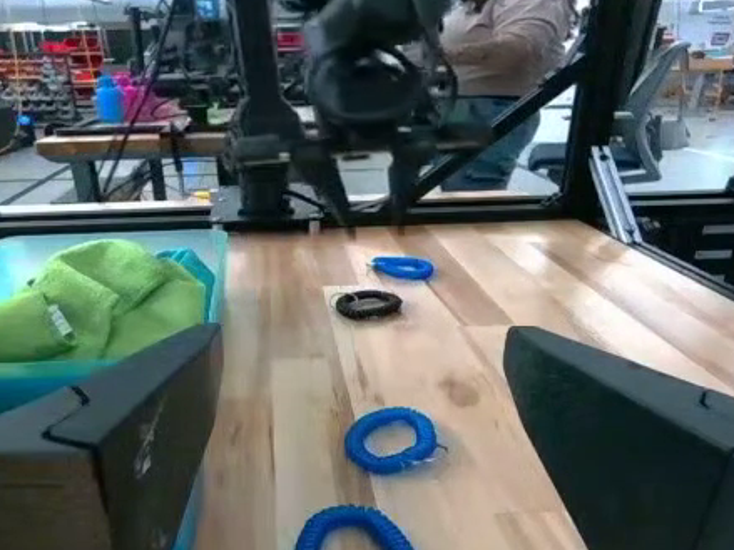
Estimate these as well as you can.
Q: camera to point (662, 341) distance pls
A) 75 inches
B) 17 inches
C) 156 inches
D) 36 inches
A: B
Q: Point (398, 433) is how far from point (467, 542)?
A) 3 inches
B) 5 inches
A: A
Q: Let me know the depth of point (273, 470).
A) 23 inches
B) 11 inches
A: B
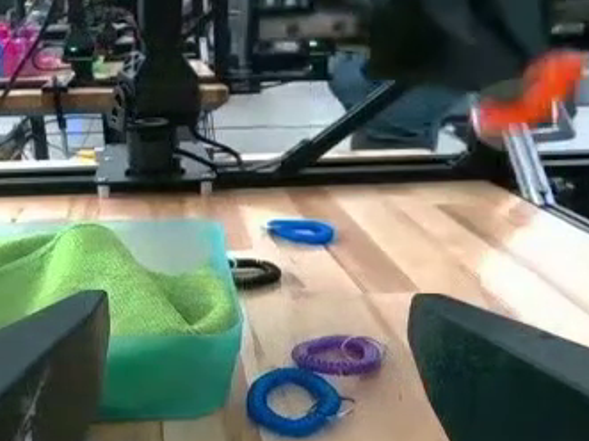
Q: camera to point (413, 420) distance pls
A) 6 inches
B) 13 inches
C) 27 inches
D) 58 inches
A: B
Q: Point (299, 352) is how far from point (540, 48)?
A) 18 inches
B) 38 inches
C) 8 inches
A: C
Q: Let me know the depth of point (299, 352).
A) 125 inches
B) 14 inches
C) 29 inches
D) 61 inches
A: B
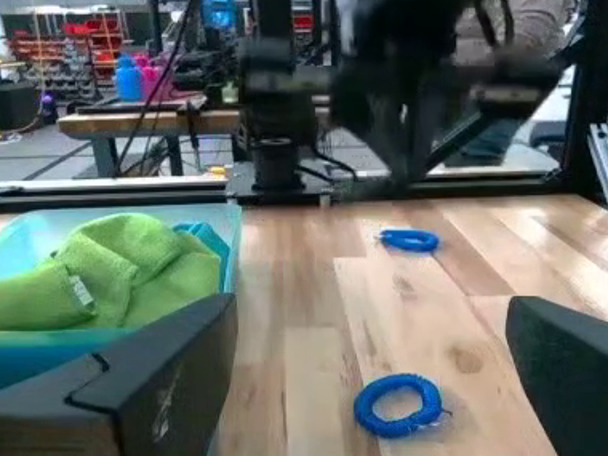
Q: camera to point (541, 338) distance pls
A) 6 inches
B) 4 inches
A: B
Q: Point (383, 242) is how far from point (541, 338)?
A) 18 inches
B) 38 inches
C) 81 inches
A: A
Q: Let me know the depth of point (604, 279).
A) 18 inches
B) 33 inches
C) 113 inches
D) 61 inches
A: A
